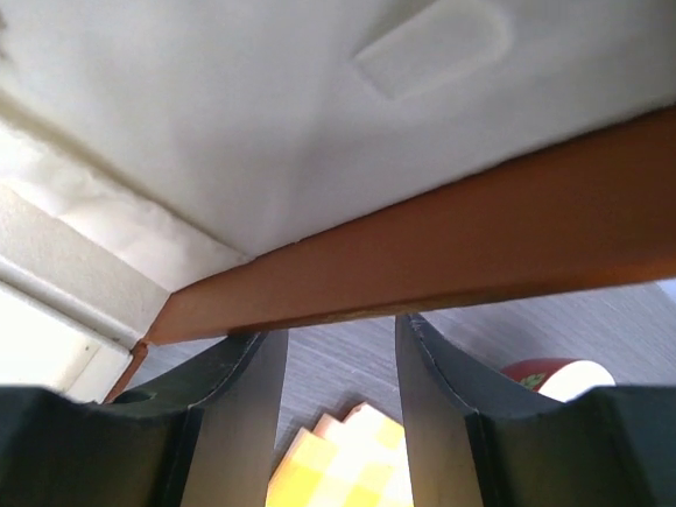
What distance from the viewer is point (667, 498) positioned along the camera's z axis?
1.14 inches

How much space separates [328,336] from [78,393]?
12.2 centimetres

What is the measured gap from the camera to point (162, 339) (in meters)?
0.136

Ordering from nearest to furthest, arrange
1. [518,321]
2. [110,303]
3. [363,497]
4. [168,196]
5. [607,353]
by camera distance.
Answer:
[168,196], [110,303], [363,497], [518,321], [607,353]

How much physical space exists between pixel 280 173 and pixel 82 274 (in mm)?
83

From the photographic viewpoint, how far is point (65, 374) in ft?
0.613

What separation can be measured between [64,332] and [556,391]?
0.255m

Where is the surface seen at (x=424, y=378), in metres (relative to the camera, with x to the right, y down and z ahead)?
(0.017, 0.025, 0.091)

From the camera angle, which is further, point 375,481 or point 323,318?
point 375,481

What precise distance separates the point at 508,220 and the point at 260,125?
0.043m

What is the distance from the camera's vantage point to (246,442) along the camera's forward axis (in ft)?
0.298

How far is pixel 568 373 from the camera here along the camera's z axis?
26.7 centimetres

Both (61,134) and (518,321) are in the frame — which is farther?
(518,321)

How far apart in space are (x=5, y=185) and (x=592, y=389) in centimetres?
14.3

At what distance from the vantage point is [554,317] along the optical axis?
0.358 m

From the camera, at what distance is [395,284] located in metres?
0.071

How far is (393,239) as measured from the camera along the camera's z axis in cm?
7.7

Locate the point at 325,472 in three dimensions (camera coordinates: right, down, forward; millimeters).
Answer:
(-7, 120, 246)

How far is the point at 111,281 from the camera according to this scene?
13.8 centimetres

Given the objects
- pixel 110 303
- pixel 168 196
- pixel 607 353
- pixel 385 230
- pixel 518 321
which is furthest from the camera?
pixel 607 353

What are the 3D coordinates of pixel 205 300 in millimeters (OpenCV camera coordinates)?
(-36, 13, 126)

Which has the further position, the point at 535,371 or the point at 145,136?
the point at 535,371

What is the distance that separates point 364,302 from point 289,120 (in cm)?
3.2
